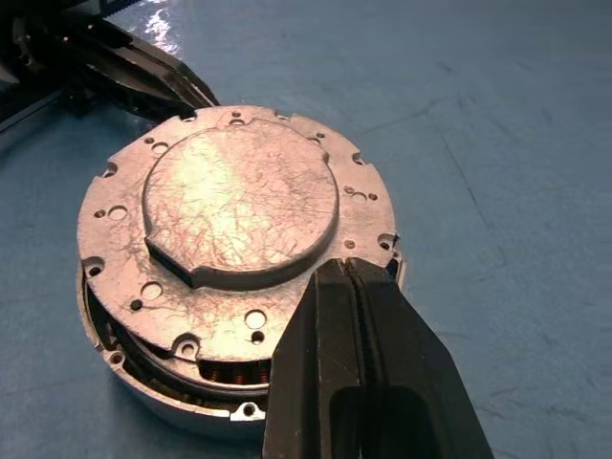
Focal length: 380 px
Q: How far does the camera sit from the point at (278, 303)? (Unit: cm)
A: around 9.8 cm
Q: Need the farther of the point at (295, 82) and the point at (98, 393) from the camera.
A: the point at (295, 82)
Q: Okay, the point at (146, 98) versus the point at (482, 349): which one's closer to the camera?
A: the point at (482, 349)
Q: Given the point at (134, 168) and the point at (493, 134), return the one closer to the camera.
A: the point at (134, 168)
